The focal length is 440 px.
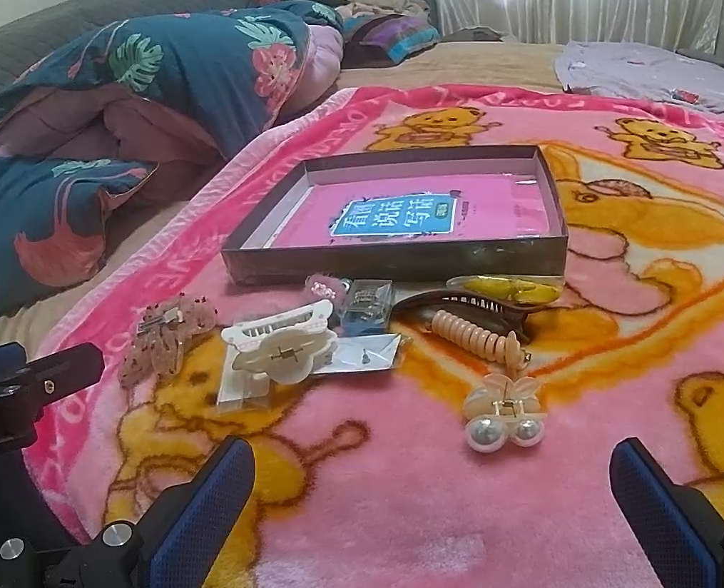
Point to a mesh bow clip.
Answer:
[165,334]

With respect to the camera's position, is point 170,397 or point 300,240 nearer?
point 170,397

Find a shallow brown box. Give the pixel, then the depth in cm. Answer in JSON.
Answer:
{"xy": [394, 265], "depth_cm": 35.2}

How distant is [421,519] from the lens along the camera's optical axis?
205 mm

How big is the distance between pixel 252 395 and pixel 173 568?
8.44 inches

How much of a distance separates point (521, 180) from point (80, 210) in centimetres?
57.8

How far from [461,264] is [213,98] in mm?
511

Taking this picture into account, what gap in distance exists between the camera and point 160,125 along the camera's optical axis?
2.138 ft

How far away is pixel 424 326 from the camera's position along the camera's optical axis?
1.031ft

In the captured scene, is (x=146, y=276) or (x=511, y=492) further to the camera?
(x=146, y=276)

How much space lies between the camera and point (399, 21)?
1.393 metres

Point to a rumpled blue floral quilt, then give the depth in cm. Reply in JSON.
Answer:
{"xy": [101, 137], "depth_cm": 66.2}

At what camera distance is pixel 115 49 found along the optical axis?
1.726ft

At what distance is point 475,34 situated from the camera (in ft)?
7.224

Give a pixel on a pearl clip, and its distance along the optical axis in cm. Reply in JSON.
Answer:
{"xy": [503, 416], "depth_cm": 21.5}

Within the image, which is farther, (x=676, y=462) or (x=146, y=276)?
(x=146, y=276)

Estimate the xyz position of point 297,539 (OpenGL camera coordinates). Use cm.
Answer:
(-4.1, -13.6, -21.7)

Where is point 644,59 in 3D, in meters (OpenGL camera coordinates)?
(0.935, 0.849, -1.129)

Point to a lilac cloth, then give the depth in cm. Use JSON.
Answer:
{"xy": [685, 72], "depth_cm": 97.8}

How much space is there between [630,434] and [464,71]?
1123 millimetres

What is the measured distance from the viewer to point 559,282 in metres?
0.326

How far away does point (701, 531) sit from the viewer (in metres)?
0.056

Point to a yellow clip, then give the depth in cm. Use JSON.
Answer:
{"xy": [508, 289], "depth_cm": 29.4}
